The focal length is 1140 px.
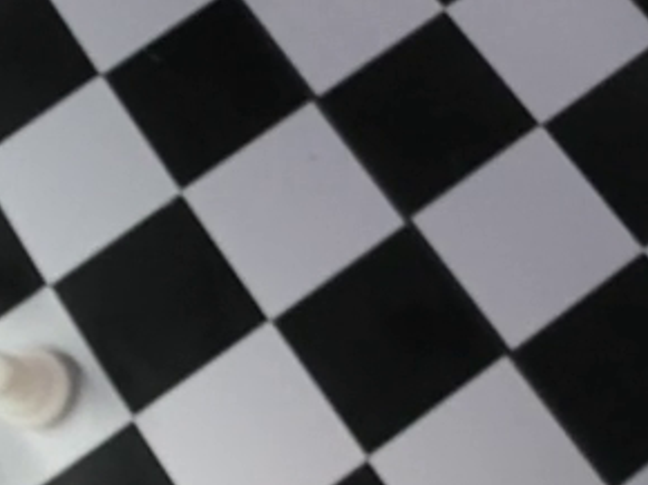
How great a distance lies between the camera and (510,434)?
0.204 meters

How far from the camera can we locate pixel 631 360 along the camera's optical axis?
0.205m

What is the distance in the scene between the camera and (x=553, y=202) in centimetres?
21.4

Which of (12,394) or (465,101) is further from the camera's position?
(465,101)

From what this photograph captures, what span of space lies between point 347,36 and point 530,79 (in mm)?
38

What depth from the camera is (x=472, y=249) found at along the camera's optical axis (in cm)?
21.4

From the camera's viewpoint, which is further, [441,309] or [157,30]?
[157,30]

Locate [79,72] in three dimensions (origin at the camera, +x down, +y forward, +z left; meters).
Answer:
(-0.035, 0.233, 0.051)

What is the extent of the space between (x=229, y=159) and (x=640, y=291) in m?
0.083

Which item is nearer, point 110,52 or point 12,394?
point 12,394

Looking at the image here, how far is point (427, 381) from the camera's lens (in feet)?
0.685

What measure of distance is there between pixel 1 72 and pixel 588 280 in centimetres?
12.8

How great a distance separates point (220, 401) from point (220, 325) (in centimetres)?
1.4

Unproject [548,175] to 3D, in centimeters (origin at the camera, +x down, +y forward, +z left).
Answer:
(-1.3, 21.5, -4.3)

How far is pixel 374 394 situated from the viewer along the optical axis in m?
0.209

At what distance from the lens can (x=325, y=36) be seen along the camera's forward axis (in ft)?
0.749

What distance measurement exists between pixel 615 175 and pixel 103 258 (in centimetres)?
10.0

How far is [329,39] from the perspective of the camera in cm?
22.8

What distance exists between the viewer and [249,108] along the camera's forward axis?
0.226 m

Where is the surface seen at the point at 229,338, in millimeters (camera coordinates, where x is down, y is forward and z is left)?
(18, 215, 18)

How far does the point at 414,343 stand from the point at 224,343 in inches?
1.40
